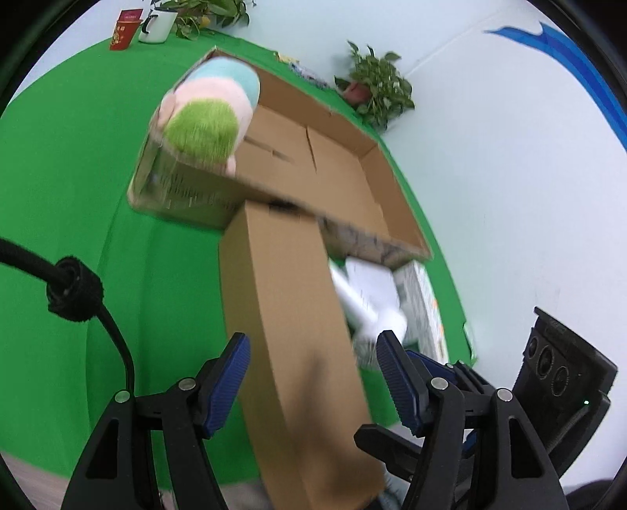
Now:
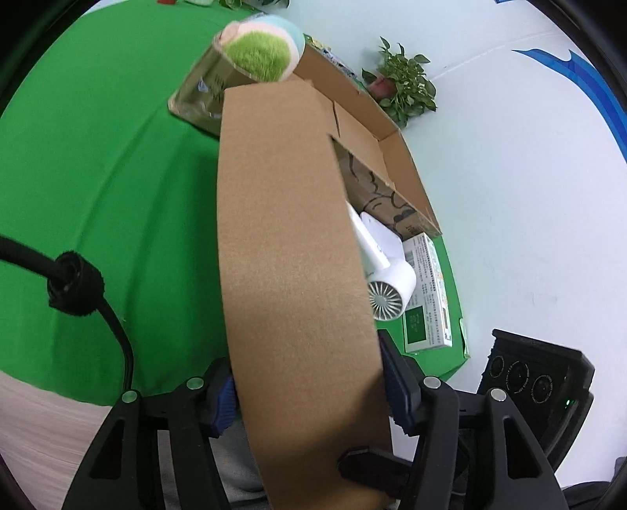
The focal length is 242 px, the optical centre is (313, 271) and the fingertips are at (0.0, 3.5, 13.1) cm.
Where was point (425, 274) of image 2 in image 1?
[418, 308]
